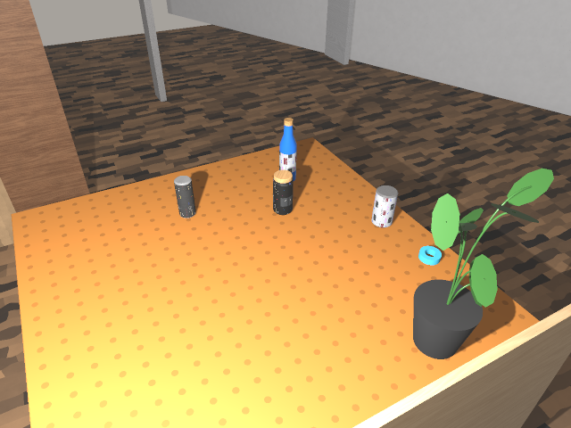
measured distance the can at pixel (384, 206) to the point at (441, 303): 0.4 metres
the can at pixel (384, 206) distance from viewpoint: 1.4 metres
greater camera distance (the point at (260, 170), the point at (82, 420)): the point at (260, 170)
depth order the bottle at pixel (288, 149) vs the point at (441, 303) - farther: the bottle at pixel (288, 149)
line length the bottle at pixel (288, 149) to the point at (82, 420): 1.0 metres
